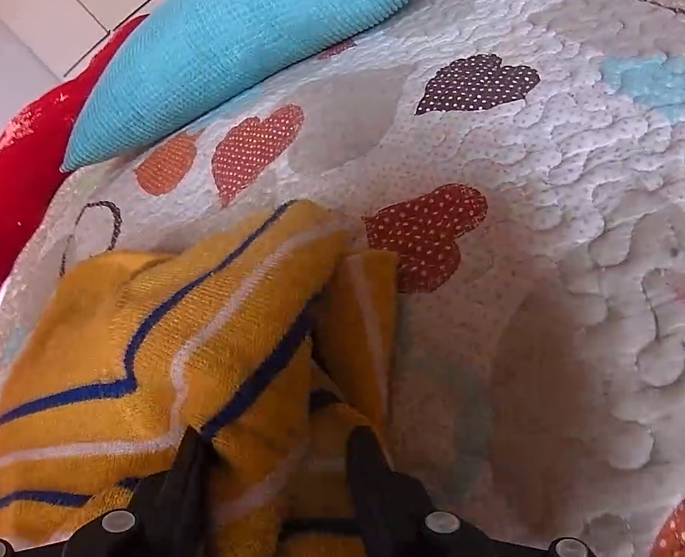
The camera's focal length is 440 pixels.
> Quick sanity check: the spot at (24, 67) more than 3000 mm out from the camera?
No
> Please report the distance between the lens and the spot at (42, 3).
1474 mm
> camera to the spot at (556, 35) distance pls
222 mm
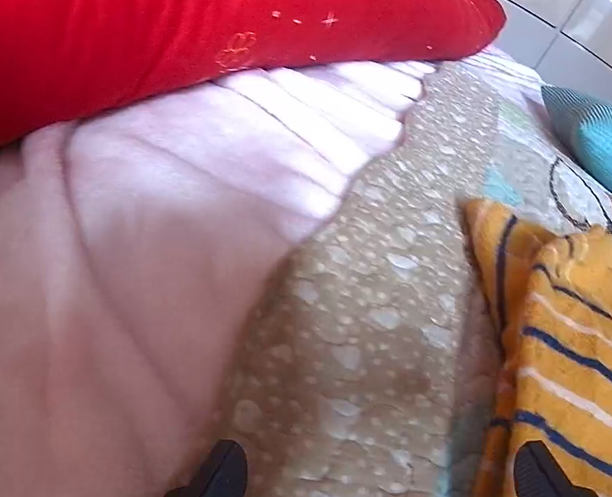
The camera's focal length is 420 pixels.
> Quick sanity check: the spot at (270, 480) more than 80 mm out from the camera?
Yes
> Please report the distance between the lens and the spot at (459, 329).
199 mm
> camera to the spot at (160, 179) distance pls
221 mm
